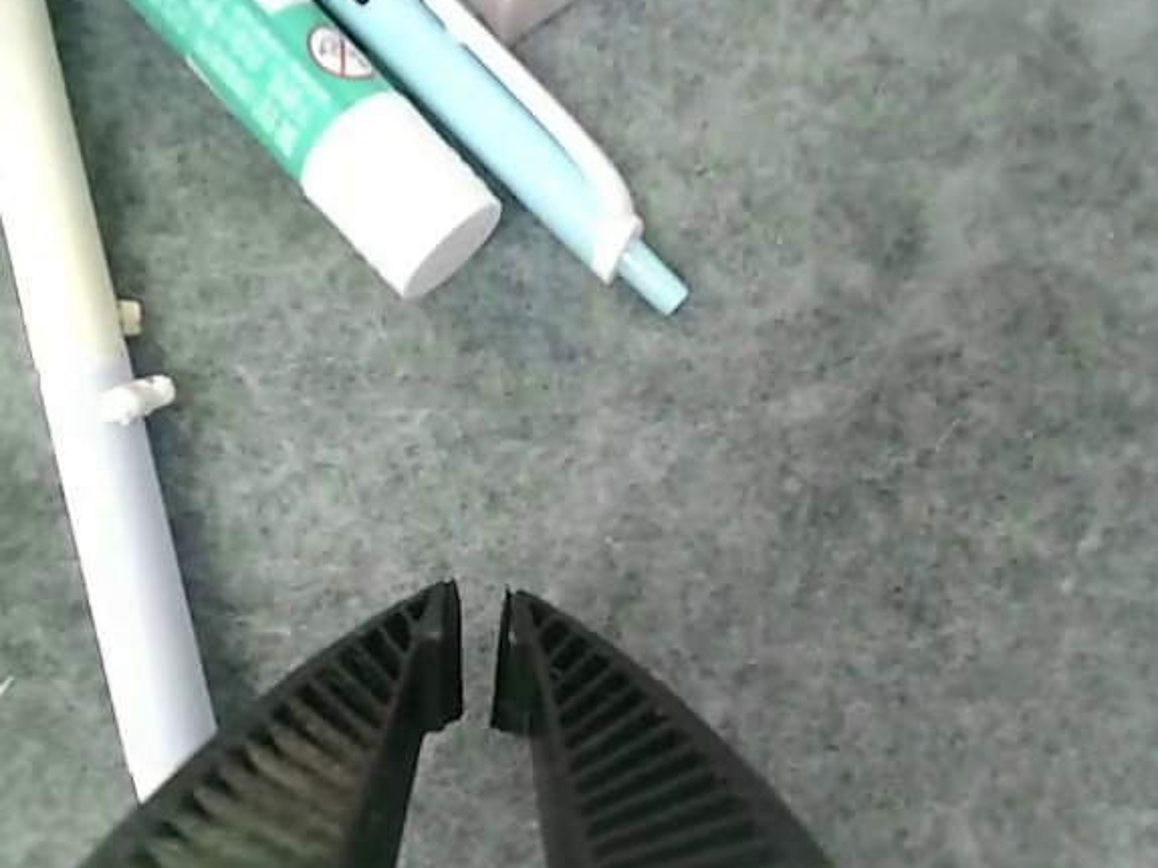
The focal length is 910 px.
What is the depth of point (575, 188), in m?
0.14
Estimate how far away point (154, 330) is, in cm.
14.3
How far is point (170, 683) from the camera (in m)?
0.13
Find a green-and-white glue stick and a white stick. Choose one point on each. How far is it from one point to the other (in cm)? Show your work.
Green-and-white glue stick: at (370, 162), depth ≈ 13.2 cm
White stick: at (35, 156), depth ≈ 13.9 cm
Gap across the image ≈ 5.2 cm
Depth gap = 13.9 - 13.2 = 0.7 cm
Distance = √(gap across the image² + depth gap²) = √(5.2² + 0.7²) = 5.2 cm
